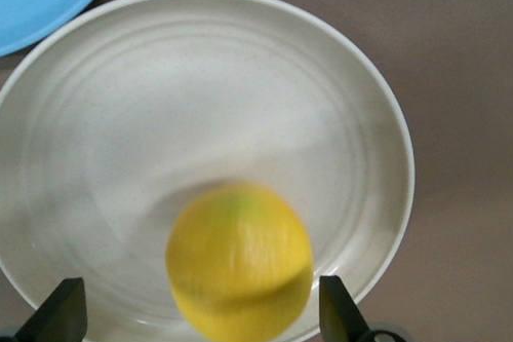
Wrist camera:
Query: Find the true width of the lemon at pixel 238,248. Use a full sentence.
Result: In reality, the lemon at pixel 238,248 is 7.1 centimetres wide.
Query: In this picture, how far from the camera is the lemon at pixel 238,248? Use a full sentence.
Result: The range from the camera to the lemon at pixel 238,248 is 17.7 centimetres.
